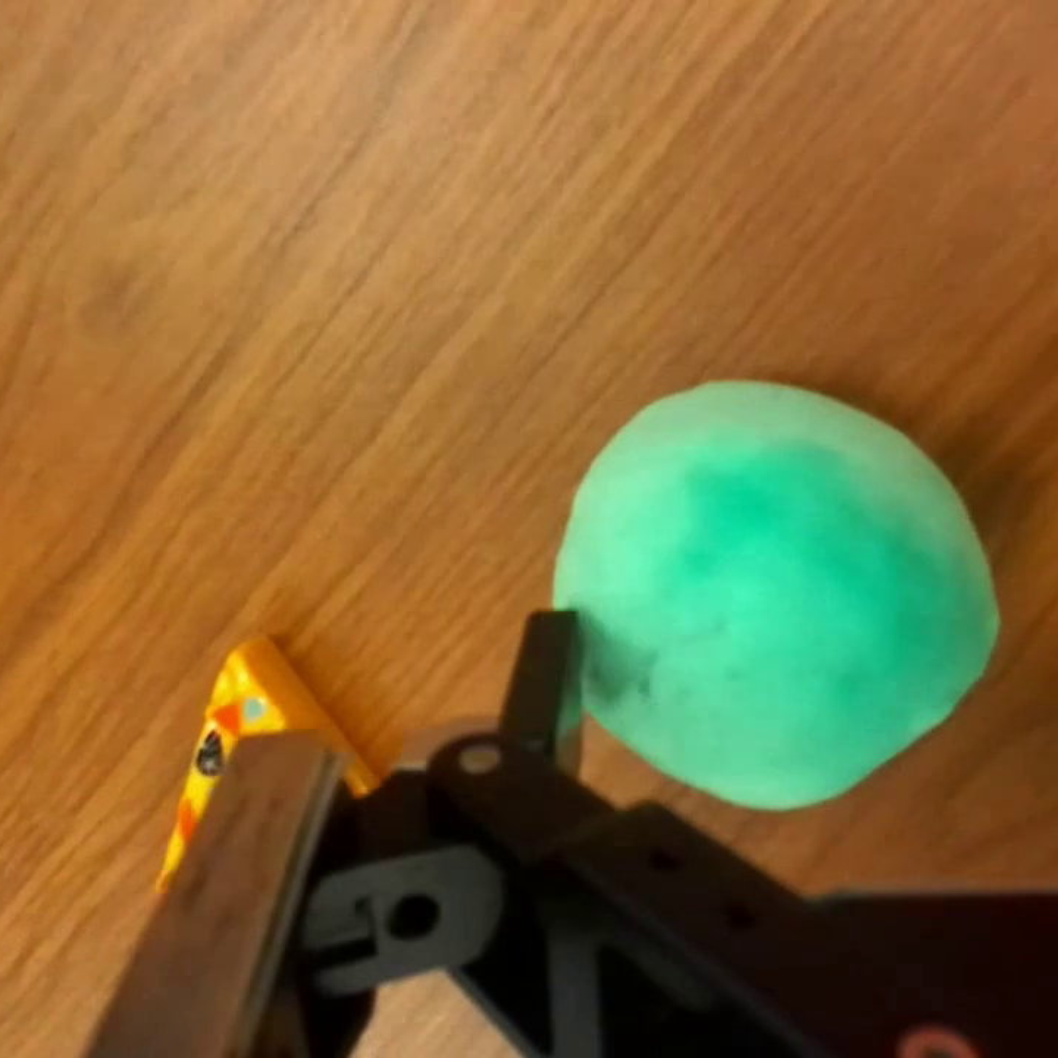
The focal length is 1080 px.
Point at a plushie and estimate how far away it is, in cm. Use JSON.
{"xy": [775, 588], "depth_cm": 15.4}
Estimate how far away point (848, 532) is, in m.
0.157
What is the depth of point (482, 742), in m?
0.116
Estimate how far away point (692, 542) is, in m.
0.157
